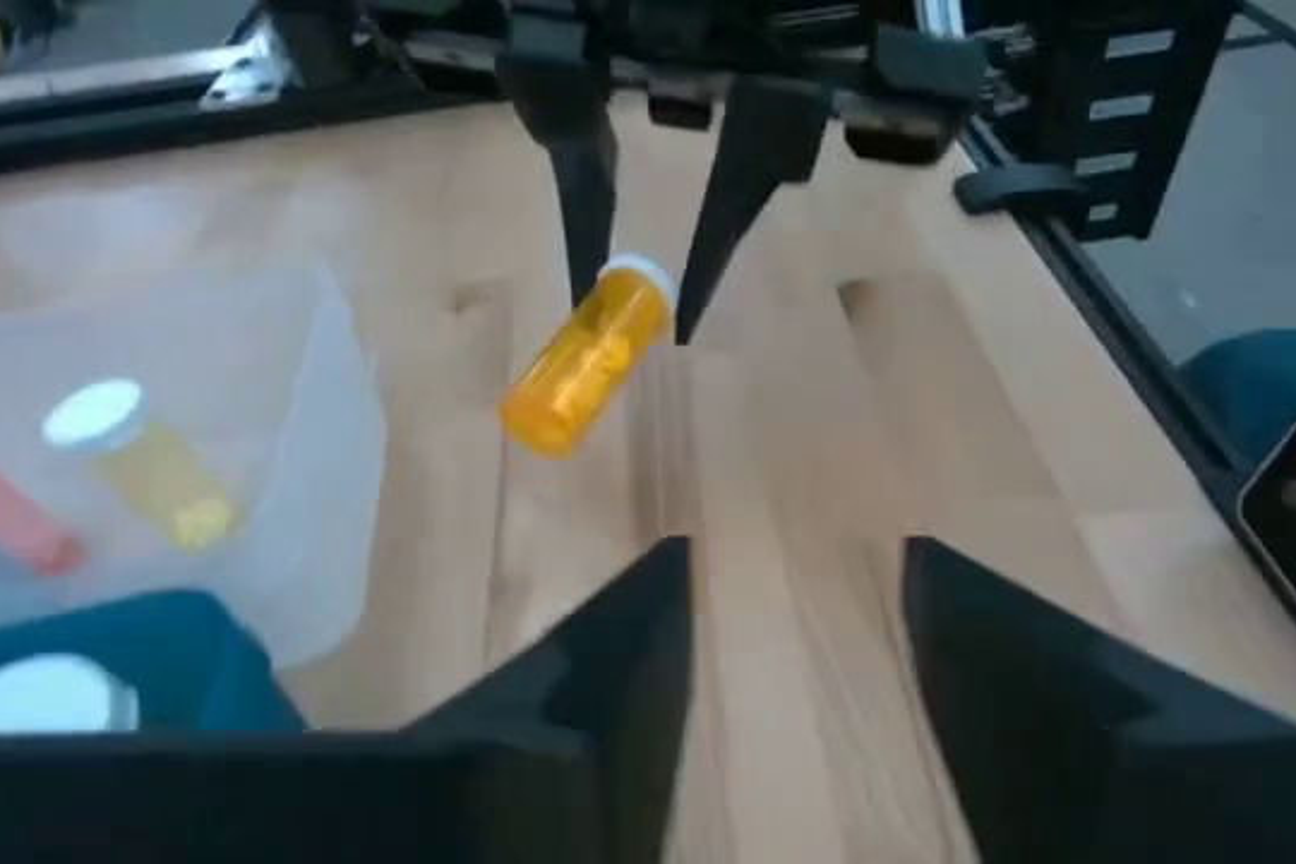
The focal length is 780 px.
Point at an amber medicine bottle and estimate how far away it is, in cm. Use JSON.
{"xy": [550, 406], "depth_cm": 20.4}
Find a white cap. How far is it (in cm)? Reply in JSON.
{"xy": [92, 423], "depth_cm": 22.3}
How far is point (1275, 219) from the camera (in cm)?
181.6
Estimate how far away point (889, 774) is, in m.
0.198
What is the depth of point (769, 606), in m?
0.234
